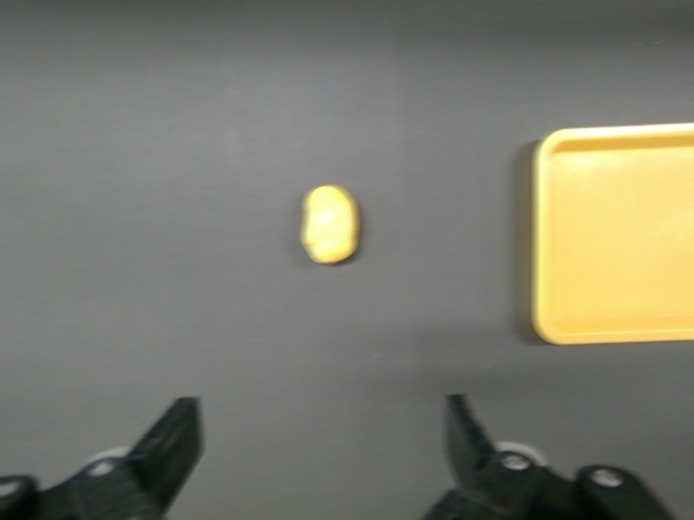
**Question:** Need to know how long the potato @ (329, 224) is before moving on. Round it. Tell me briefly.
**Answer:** About 10 centimetres.

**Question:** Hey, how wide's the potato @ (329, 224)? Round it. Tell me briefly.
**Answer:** Looks like 6 centimetres.

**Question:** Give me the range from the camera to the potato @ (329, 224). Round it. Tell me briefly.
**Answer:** Somewhere near 50 centimetres.

